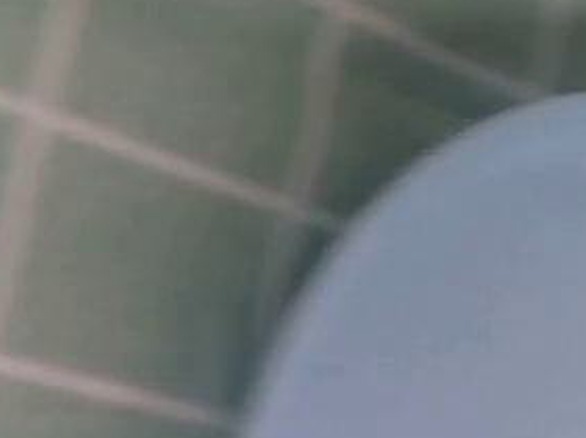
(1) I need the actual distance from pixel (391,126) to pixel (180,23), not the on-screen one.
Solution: approx. 4.5 cm
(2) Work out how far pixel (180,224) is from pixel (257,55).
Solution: approx. 3.3 cm
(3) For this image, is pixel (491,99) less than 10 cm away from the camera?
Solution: nope
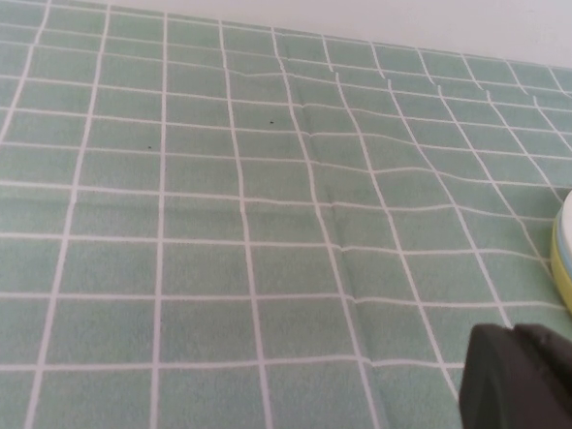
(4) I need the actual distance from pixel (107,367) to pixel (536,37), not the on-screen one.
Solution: approx. 52.2 cm
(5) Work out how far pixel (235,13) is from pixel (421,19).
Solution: approx. 17.4 cm
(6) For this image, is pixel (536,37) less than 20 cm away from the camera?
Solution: nope
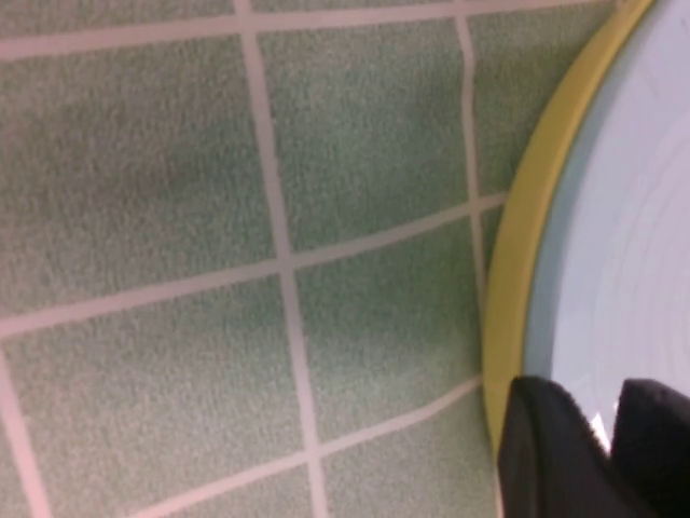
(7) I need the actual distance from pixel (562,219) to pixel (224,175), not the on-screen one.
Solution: approx. 6.8 cm
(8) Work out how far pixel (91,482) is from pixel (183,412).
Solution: approx. 2.2 cm
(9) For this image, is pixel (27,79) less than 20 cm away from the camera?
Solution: yep
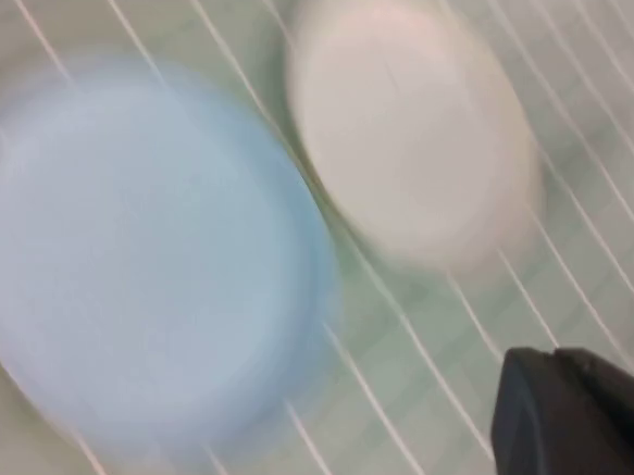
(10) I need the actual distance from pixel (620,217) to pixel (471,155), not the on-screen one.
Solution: approx. 13.3 cm
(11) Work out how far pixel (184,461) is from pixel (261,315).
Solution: approx. 8.8 cm
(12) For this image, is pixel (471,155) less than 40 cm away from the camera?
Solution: nope
